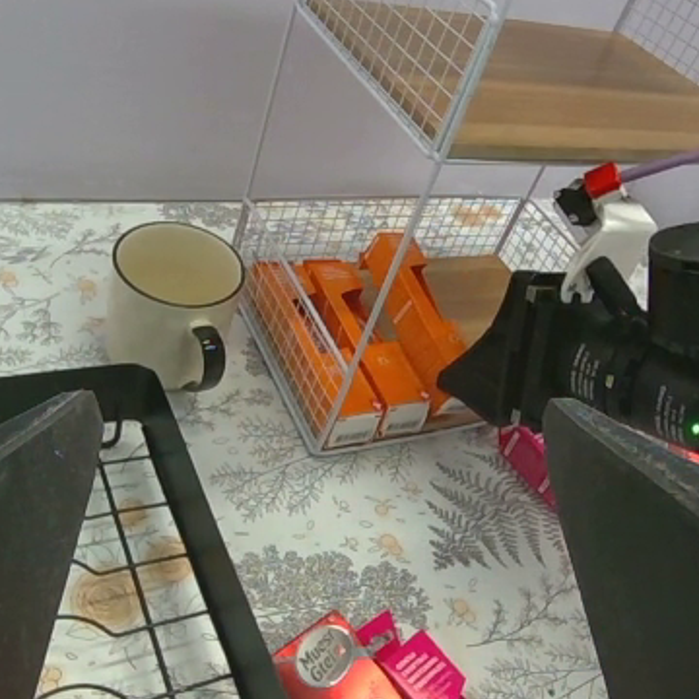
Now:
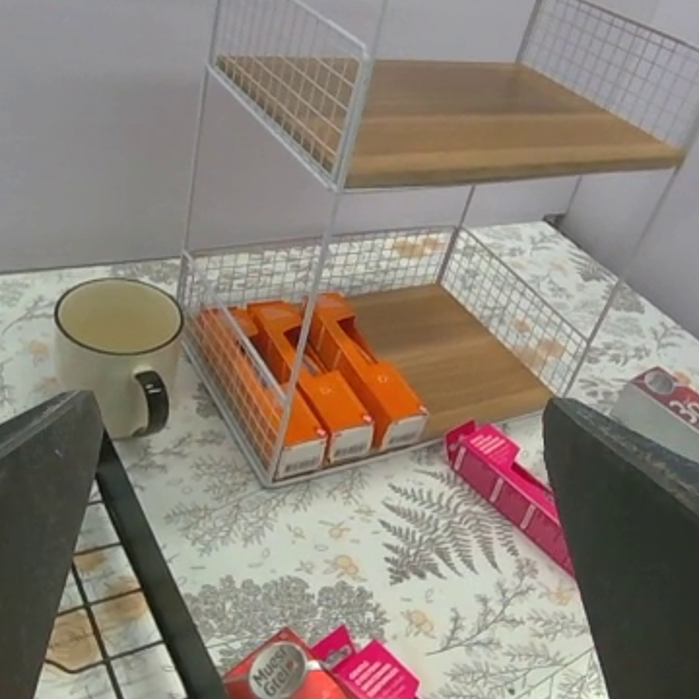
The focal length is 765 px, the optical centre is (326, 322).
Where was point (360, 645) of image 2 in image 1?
[403, 631]
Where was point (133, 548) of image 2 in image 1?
[180, 510]
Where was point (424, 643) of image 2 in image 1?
[465, 634]
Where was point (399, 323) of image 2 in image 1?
[455, 294]
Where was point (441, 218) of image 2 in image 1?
[511, 189]
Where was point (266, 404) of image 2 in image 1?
[324, 371]
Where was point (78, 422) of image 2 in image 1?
on the gripper
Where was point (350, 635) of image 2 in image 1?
[393, 620]
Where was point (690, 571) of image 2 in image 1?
on the gripper
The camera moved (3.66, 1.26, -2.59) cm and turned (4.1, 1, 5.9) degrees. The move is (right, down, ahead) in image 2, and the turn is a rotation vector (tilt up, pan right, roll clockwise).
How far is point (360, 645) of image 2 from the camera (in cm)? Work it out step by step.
Match in image 1: (403, 631)
Lens distortion: small
Corrected for the turn = (403, 631) rotated by (-4.1, -1, -5.9) degrees = (427, 687)
Shift in x = 427 - 360 = 67 px
Pixels from centre = 427 - 326 = 101 px
Depth = (focal length · move right - pixels from centre · move ahead) / shift = (765 · 3.66 - 101 · (-2.59)) / 67 = (2799.9 - (-261.59)) / 67 = 3061.49 / 67 = 45.7 cm
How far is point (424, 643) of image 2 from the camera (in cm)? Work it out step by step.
Match in image 1: (465, 634)
Lens distortion: small
Corrected for the turn = (465, 634) rotated by (-4.1, -1, -5.9) degrees = (491, 683)
Shift in x = 491 - 424 = 67 px
Pixels from centre = 491 - 326 = 165 px
Depth = (focal length · move right - pixels from centre · move ahead) / shift = (765 · 3.66 - 165 · (-2.59)) / 67 = (2799.9 - (-427.35)) / 67 = 3227.25 / 67 = 48.2 cm
